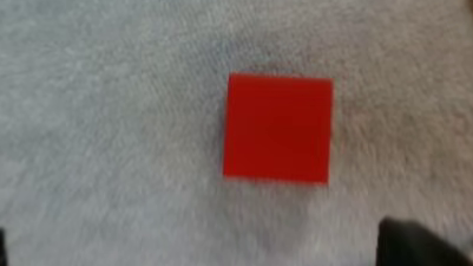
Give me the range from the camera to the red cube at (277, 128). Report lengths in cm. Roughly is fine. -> ~27 cm.
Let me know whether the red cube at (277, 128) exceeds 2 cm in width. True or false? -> True.
